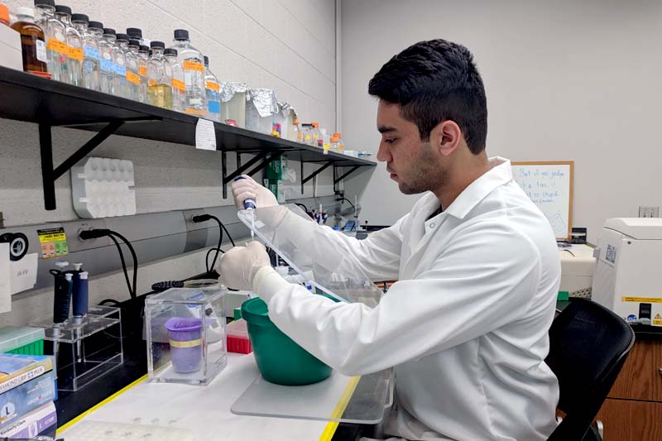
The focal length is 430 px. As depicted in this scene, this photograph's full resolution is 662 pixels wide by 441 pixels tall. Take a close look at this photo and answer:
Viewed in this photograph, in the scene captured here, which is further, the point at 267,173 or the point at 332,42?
the point at 332,42

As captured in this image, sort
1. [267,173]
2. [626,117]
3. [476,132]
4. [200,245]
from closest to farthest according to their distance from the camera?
[476,132] < [200,245] < [267,173] < [626,117]

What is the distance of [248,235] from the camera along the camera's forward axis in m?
2.09

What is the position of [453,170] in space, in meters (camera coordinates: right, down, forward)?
(0.30, -0.12, 1.07)

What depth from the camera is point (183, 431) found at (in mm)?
761

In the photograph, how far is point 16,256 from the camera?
0.95 m

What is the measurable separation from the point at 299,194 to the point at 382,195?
3.60 feet

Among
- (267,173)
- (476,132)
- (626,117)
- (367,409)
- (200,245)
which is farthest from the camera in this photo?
(626,117)

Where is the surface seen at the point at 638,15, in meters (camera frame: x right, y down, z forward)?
(2.14, -1.43, 3.02)

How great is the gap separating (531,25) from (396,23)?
39.0 inches

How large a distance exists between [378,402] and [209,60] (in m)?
1.42

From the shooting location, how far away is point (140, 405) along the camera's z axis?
0.87 meters

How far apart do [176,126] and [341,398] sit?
0.82 m

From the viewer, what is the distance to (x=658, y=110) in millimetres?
3045

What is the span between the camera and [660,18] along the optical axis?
300cm

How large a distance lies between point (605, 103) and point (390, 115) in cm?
281

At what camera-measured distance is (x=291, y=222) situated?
1.33m

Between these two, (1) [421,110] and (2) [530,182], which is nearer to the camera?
(1) [421,110]

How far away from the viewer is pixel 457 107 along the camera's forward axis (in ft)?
3.34

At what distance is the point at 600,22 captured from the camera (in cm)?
309

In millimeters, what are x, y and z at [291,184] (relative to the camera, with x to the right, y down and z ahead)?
(-232, -215, 2570)

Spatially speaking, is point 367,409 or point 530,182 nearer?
point 367,409

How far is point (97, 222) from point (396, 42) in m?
2.90
